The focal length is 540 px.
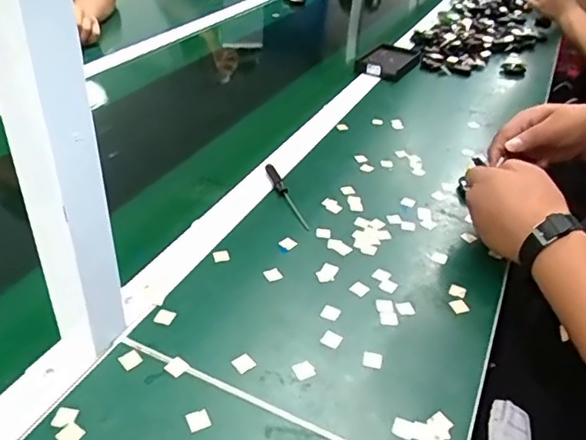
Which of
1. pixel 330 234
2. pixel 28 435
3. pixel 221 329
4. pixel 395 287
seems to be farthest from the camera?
pixel 330 234

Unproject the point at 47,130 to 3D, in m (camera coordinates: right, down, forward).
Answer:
(-0.154, -0.056, 0.341)

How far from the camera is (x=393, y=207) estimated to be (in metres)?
0.686

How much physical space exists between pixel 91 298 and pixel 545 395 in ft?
1.567

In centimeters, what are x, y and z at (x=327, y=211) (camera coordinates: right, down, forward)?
(4.3, -1.1, 66.7)

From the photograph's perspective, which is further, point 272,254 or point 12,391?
point 272,254

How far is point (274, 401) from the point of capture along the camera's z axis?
0.440 meters

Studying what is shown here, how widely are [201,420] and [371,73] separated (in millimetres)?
794

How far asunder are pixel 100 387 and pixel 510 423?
0.437 meters

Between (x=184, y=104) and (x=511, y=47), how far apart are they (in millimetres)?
1132

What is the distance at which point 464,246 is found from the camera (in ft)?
2.067

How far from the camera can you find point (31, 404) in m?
0.419

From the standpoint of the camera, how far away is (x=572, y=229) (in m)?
0.507

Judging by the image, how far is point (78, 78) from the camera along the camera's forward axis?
34.8 centimetres

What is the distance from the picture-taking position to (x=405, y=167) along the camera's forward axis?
77.4cm

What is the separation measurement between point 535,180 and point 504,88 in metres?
0.634

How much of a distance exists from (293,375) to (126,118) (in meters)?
1.769

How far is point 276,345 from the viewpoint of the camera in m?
0.496

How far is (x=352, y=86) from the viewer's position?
0.992m

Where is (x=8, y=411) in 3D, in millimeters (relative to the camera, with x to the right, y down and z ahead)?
(-215, 145, 410)

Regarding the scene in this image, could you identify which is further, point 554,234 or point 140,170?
point 140,170

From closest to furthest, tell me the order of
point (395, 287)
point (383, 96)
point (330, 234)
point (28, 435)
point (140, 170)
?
point (28, 435) → point (395, 287) → point (330, 234) → point (383, 96) → point (140, 170)
